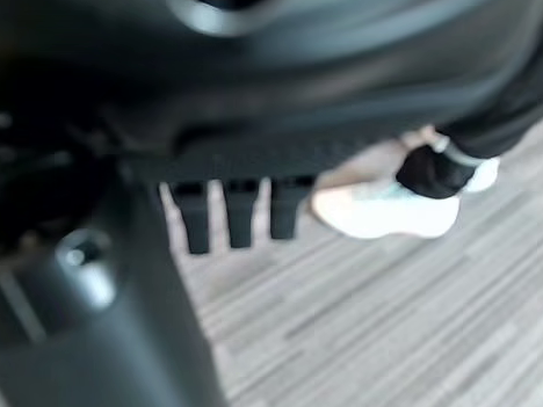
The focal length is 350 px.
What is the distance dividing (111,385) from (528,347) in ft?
2.521

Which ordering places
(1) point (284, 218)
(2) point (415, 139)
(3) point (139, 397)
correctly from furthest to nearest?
1. (2) point (415, 139)
2. (1) point (284, 218)
3. (3) point (139, 397)

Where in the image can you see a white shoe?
[379, 210]

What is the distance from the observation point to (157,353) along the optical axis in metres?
0.062

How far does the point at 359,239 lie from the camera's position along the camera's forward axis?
0.736 meters

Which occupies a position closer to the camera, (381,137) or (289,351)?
(381,137)

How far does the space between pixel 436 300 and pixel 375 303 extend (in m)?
0.113

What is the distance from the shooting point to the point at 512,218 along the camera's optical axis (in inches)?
31.02

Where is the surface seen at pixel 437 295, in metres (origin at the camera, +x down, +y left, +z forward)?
(0.172, -0.306, 0.675)

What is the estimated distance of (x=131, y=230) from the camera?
6.0cm

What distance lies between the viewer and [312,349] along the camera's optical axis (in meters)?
0.600

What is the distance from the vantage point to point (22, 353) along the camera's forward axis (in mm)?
49

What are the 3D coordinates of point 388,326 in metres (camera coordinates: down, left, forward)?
(0.219, -0.205, 0.634)

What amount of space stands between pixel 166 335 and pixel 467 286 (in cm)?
74.5

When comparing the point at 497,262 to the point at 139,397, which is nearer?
the point at 139,397

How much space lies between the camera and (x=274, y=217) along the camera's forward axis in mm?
125

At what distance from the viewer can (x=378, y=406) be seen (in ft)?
1.832

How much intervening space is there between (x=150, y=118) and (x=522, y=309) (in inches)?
31.64
